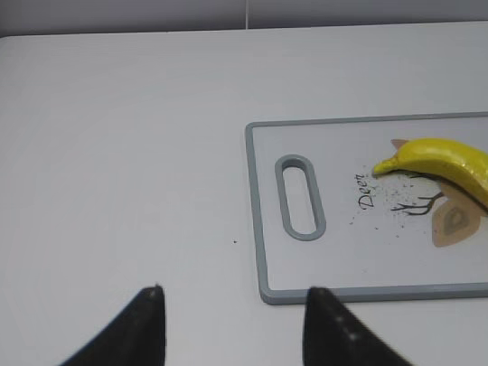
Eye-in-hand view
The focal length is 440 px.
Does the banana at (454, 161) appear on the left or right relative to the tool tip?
Right, judging by the image.

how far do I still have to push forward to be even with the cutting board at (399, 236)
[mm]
271 mm from the fingertips.

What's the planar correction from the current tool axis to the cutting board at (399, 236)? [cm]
The gripper should go 15 cm to the right and 10 cm down.

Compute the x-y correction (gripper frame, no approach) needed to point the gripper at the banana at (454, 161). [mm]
The alignment correction needed for the banana at (454, 161) in the gripper's frame is 213 mm to the right and 39 mm down.

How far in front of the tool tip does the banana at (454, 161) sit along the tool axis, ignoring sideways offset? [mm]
Something like 313 mm.

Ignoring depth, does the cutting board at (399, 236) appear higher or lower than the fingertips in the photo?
In the photo, the cutting board at (399, 236) appears higher than the fingertips.

